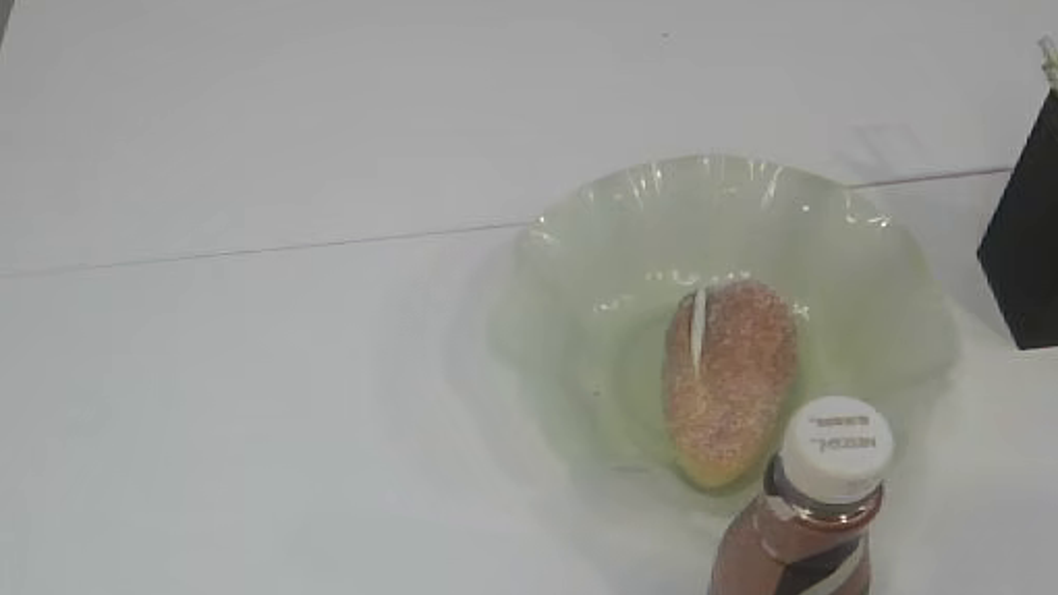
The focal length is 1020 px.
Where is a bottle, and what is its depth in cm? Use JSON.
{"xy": [789, 583], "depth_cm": 35.6}
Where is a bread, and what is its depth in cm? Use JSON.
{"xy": [729, 374], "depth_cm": 46.1}
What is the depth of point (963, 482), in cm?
48.9
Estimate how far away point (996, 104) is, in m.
0.64
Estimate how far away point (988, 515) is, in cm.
47.8
